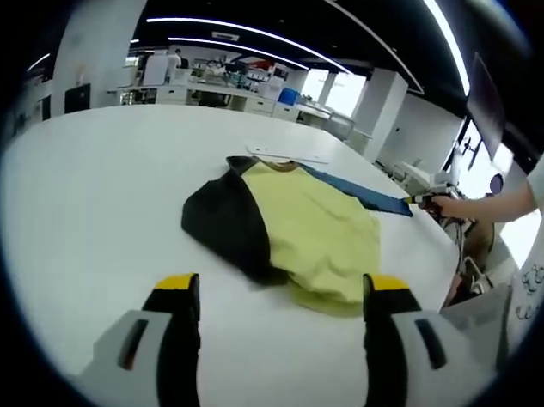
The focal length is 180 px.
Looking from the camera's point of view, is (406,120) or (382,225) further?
(406,120)

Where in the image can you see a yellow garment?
[314,230]

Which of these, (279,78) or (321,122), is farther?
(321,122)

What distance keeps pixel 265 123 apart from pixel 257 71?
6005 mm

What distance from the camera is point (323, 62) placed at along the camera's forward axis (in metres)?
5.08

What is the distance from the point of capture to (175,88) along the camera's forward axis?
161.4 cm

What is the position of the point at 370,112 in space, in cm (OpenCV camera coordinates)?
(243.1, -224.7, 359.8)

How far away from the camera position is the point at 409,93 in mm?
3463

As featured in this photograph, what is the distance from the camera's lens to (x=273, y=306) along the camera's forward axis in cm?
18.2

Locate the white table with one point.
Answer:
[100, 187]

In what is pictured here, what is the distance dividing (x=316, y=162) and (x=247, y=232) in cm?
45.5

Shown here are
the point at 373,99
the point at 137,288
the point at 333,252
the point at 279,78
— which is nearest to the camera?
the point at 137,288

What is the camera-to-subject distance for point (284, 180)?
1.338 ft

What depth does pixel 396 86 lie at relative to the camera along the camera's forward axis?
2.94m

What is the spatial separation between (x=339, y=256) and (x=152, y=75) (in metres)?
2.52

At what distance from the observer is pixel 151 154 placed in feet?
1.14

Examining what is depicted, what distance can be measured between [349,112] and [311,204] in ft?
19.26

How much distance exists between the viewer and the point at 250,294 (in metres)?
0.19

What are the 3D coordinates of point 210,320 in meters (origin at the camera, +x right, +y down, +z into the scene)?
(-0.063, 0.118, 0.148)
